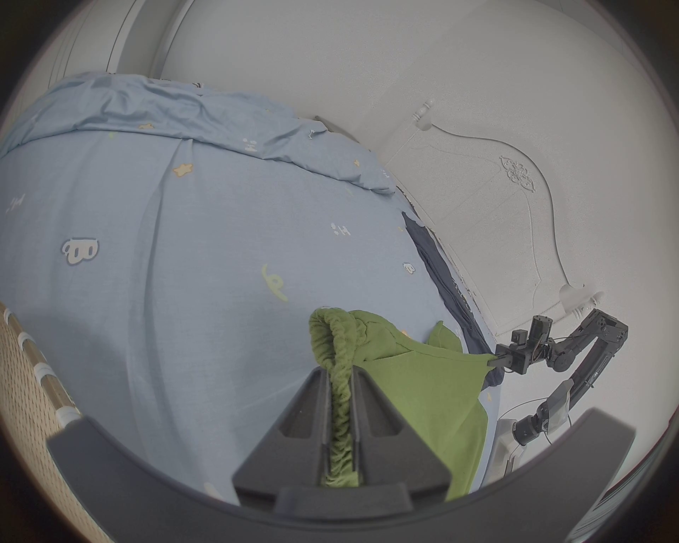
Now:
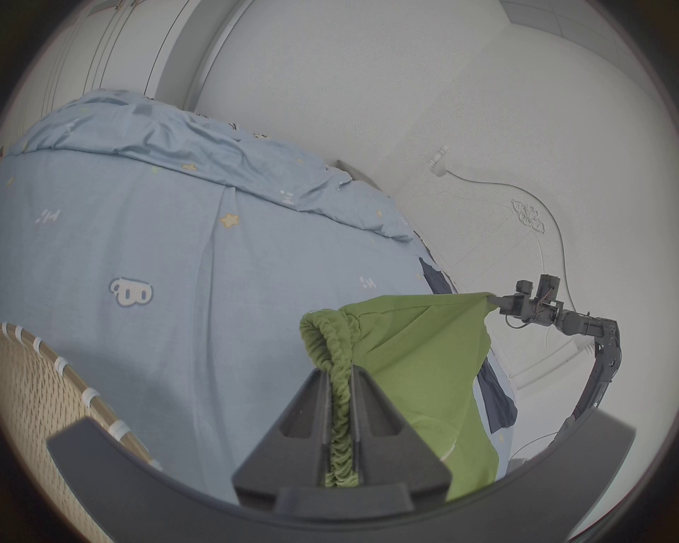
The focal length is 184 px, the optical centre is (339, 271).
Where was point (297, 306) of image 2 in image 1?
[253, 250]
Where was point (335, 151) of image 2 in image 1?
[312, 107]
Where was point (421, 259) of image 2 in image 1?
[404, 213]
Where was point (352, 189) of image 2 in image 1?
[326, 139]
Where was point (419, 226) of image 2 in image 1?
[403, 182]
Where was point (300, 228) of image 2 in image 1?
[263, 175]
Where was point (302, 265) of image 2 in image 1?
[262, 210]
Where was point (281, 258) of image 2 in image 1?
[238, 202]
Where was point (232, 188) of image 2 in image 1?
[189, 140]
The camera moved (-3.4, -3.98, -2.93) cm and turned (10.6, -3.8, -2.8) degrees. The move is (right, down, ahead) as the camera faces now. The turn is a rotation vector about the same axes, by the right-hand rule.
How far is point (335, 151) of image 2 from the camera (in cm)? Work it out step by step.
Match in image 1: (312, 107)
Lens distortion: too large to triangulate
Depth ≈ 132.3 cm
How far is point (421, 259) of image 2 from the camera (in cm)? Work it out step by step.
Match in image 1: (404, 213)
Lens distortion: small
With the camera's turn undone = (404, 213) rotated by (-10.6, 3.8, 2.8) degrees = (417, 251)
Disparity in y = 251 − 259 = -8 px, too small to triangulate
Depth ≈ 81.6 cm
